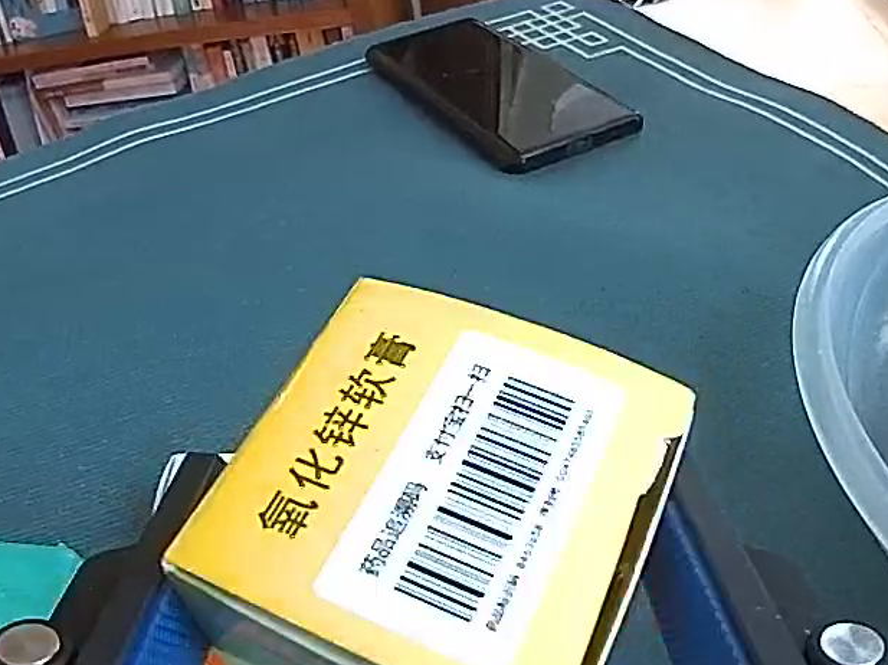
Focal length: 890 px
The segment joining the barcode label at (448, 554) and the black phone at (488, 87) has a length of 38cm.
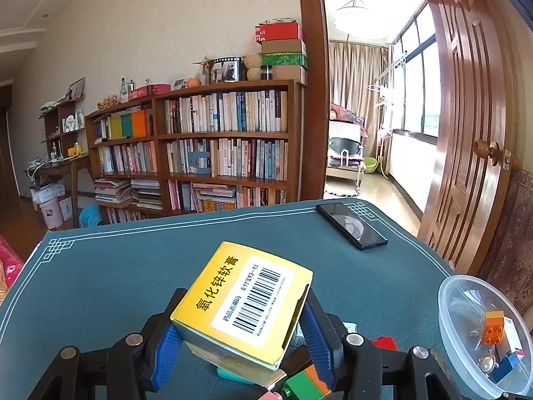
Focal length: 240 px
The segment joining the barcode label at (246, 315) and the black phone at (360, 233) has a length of 38cm.
